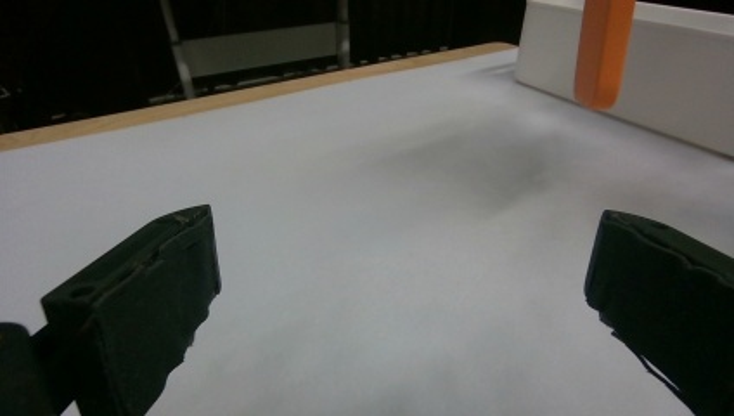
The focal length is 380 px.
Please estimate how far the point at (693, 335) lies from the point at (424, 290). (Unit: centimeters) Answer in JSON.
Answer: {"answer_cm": 15.0}
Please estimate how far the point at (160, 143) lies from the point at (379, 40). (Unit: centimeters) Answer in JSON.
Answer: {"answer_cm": 229.7}
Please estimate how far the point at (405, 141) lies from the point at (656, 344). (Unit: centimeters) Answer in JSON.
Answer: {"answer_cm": 29.4}
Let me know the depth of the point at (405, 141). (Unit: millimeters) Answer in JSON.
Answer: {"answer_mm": 352}
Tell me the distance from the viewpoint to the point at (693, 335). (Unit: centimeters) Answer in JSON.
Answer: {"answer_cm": 6.6}
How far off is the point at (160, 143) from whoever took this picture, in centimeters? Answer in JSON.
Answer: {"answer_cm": 34.3}
